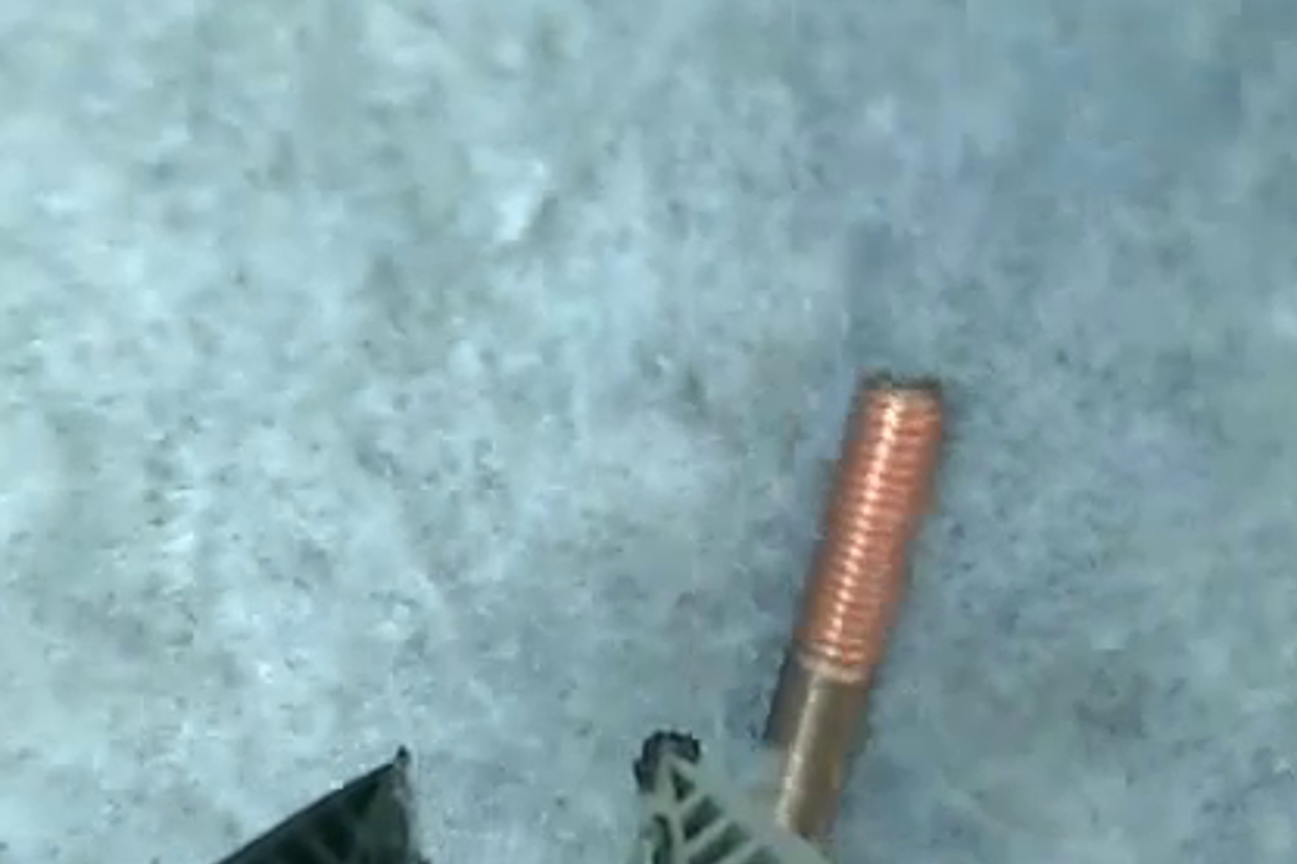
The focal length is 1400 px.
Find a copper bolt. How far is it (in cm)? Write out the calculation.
Pixel: (890, 450)
Edge pixels: (804, 592), (897, 617)
Size in the image = √((897 − 804)² + (617 − 592)²) = 96 px
Physical size ≈ 1.0 cm
Distance = focal length × physical size / size in the image = 1400 × 1.0 / 96 = 14.6 cm
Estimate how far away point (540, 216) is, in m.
0.126
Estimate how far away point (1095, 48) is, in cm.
12.5
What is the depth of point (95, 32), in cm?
11.5
